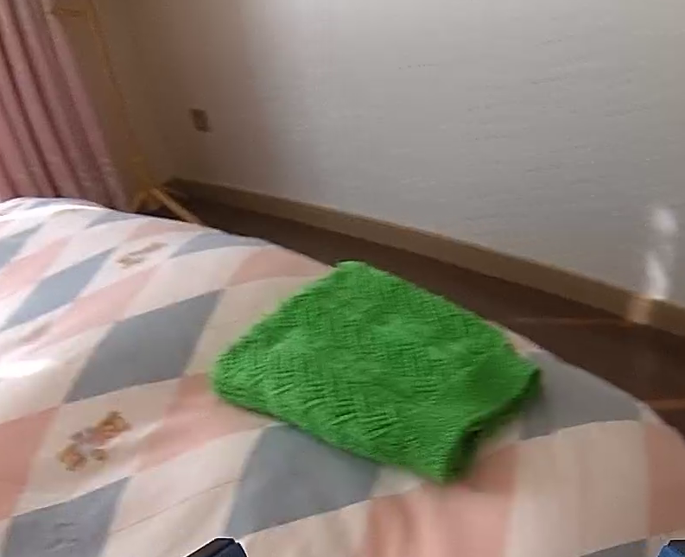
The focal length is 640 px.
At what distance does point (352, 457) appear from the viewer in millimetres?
578

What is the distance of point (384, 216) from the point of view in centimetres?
193.6

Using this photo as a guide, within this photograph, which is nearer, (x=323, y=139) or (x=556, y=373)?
(x=556, y=373)

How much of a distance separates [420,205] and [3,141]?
4.343 ft

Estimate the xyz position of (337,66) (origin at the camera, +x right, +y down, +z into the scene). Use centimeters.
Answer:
(-2.9, -58.9, 172.3)

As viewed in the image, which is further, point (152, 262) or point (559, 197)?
point (559, 197)

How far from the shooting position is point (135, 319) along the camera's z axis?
2.657 feet

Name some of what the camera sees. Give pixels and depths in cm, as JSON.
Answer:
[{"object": "bed", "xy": [22, 438], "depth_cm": 67.1}, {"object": "garment", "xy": [375, 368], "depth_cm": 60.7}]

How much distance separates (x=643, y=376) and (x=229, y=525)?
3.654 ft

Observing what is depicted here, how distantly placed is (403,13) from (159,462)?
124.3 centimetres

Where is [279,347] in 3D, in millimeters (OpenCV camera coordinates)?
(-66, 70, 666)

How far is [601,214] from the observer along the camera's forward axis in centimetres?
142.8

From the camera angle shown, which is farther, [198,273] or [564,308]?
[564,308]

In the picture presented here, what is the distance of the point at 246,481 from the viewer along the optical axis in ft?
1.887

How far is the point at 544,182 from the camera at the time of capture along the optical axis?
4.894 ft

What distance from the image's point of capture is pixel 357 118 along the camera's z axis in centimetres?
179.6

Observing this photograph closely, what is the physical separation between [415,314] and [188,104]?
185.4 cm

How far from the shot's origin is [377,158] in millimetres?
1829
